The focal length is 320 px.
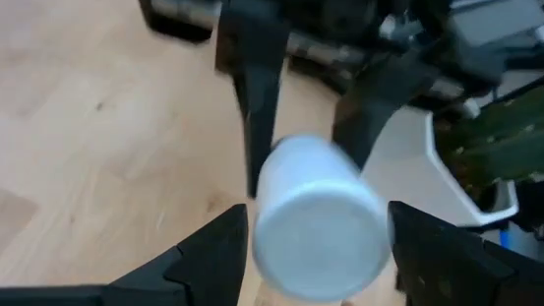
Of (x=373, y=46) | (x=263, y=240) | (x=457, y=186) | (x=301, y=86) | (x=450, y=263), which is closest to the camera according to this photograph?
(x=450, y=263)

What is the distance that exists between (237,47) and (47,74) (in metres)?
0.218

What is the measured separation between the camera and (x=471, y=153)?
25.4cm

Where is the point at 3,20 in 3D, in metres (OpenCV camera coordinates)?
(-0.218, -0.108, 0.268)

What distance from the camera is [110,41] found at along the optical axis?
11.89 inches

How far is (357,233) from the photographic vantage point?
9.3 centimetres

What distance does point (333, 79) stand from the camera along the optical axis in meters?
0.410

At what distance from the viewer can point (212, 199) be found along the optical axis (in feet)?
0.959

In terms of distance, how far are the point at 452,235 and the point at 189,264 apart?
0.201ft

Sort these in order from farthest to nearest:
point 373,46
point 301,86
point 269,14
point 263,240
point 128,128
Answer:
1. point 301,86
2. point 128,128
3. point 373,46
4. point 269,14
5. point 263,240

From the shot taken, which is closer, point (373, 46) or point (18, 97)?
point (373, 46)

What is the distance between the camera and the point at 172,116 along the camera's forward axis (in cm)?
30.3

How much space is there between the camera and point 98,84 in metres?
0.284

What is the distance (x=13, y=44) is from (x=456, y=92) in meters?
0.325

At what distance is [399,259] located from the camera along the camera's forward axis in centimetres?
9.4

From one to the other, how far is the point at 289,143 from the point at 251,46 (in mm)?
42

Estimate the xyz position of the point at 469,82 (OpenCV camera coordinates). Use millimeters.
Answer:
(96, -34, 150)

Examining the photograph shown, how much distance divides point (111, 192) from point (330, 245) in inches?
8.59

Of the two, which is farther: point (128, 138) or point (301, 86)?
point (301, 86)

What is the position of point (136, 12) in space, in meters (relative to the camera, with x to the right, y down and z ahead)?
(-0.136, -0.141, 0.325)

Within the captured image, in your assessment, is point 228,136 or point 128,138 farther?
point 228,136

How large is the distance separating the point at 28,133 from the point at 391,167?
305 millimetres

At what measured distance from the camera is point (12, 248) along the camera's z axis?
21.9 cm
